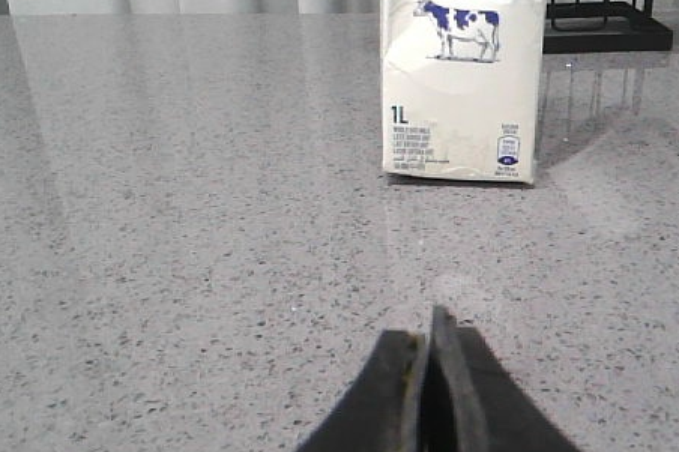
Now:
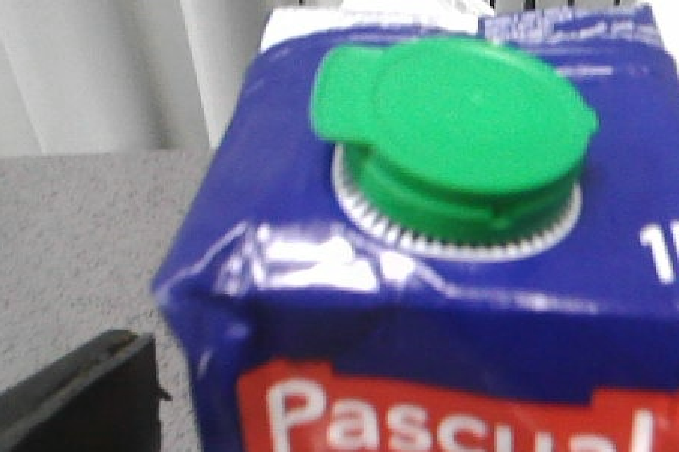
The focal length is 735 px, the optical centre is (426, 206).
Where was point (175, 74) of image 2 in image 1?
out of view
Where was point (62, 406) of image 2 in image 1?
on the gripper
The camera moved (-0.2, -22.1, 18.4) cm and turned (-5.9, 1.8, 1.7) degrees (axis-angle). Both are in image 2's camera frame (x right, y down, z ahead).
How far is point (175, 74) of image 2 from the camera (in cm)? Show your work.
Match in image 1: out of view, so can't triangulate
Depth ~ 53.3 cm
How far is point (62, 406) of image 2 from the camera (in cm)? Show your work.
Match in image 1: it moves with the camera, so can't triangulate
Depth ~ 7.6 cm
